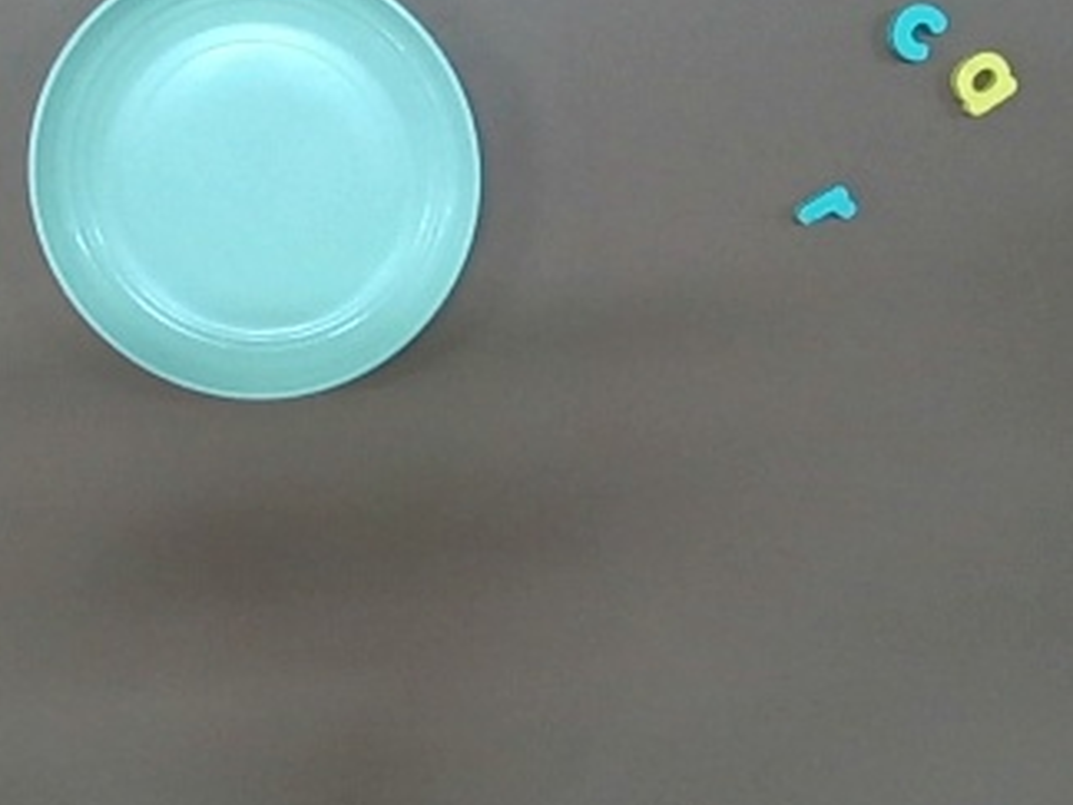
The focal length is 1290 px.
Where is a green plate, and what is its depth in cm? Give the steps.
Pixel: (253, 137)
Edges: (31, 173), (478, 173)
Apparent size = 478 - 31 = 447 px
True size ≈ 19.7 cm
Depth = focal length · true size / apparent size = 1290 · 19.7 / 447 = 56.9 cm
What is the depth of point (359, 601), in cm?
64.5
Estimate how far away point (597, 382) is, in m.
0.62
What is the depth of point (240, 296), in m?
0.60
